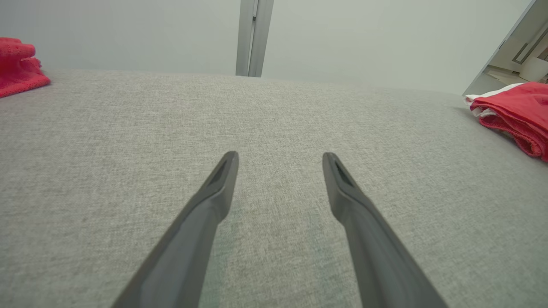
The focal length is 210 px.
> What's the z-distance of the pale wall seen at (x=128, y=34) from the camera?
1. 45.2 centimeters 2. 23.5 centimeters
1. 45.2 centimeters
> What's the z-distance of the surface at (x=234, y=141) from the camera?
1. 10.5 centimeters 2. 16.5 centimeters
2. 16.5 centimeters
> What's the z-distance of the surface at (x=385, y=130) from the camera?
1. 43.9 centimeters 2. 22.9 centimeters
2. 22.9 centimeters
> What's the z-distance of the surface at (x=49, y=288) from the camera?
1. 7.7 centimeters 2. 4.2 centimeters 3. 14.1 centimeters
1. 7.7 centimeters
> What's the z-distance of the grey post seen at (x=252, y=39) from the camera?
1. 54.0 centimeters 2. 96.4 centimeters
1. 54.0 centimeters
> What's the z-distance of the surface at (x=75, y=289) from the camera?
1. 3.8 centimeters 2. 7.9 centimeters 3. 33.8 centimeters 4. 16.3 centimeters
2. 7.9 centimeters
